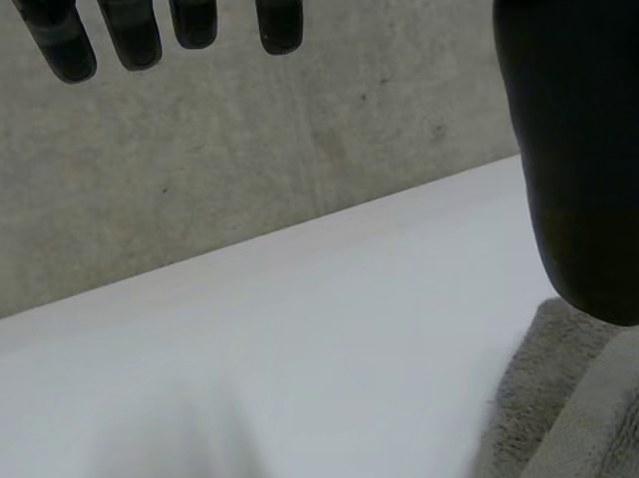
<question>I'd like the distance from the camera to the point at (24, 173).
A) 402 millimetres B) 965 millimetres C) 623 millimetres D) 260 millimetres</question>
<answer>C</answer>
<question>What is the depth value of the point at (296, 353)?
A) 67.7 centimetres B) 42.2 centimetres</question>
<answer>B</answer>
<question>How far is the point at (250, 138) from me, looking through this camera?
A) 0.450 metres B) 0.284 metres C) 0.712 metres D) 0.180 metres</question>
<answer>C</answer>
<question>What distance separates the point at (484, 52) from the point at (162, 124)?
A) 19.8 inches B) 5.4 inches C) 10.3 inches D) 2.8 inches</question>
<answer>A</answer>
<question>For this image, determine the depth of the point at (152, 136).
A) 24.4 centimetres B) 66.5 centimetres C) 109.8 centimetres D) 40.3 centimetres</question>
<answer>B</answer>
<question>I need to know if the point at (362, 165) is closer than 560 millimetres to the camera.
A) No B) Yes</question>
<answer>A</answer>
